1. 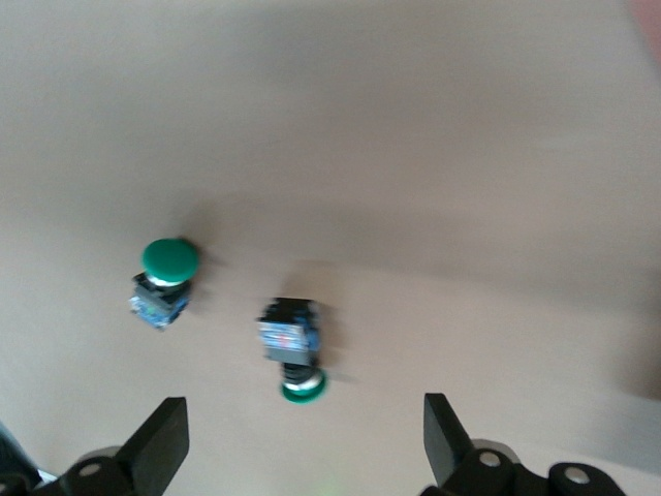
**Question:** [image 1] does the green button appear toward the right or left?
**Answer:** left

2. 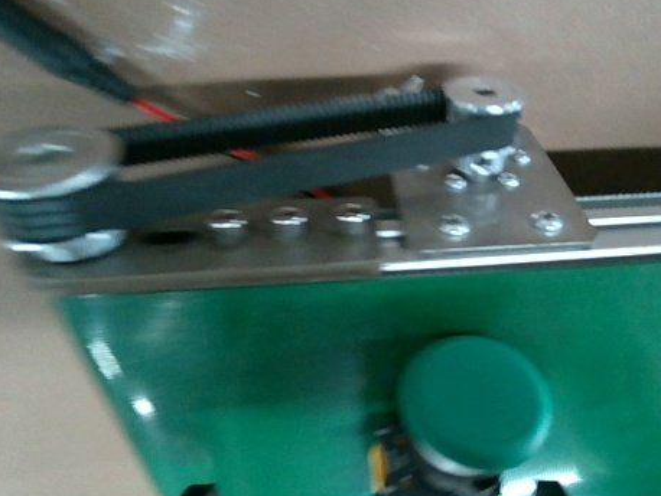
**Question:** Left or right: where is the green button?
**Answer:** right

